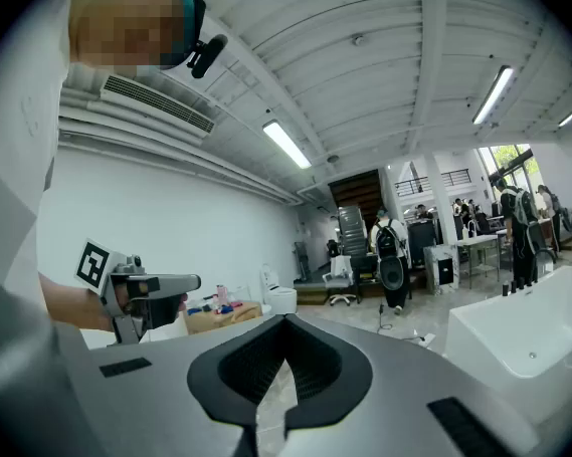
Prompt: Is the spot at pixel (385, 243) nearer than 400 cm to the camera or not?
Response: yes

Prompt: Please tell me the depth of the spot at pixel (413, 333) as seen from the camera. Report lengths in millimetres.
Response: Its depth is about 1169 mm.

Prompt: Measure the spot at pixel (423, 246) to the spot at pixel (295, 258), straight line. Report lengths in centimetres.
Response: They're about 317.9 cm apart.

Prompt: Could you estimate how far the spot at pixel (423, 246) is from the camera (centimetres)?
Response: Maybe 246.4 cm.

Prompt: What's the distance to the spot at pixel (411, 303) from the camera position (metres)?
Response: It's 1.856 m away.

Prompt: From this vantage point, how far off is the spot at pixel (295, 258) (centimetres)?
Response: About 423.0 cm.

